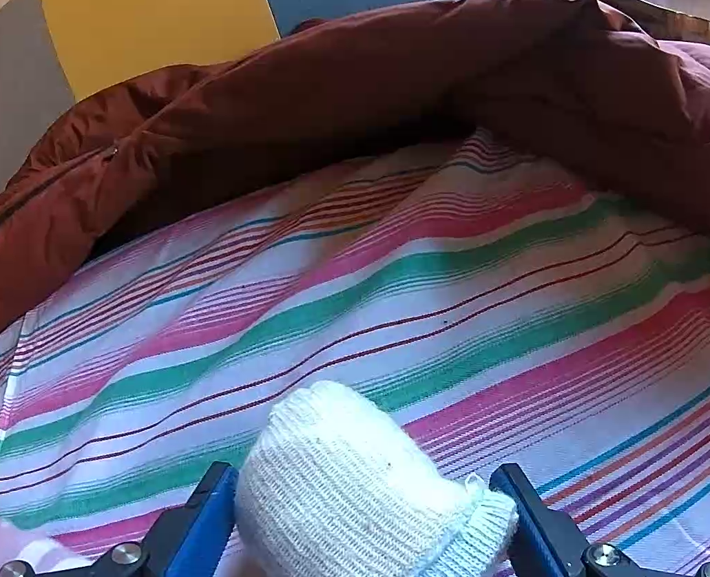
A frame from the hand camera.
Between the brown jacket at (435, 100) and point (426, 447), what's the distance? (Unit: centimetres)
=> Estimated: 16.5 cm.
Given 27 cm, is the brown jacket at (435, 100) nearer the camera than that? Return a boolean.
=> true
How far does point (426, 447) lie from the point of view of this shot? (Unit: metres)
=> Depth: 0.130 m.
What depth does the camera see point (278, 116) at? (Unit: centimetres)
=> It's roughly 20.3 cm from the lens.
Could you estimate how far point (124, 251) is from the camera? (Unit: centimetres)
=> I'd say 24.1 cm.
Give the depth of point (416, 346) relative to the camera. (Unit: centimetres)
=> It's about 15.3 cm away.
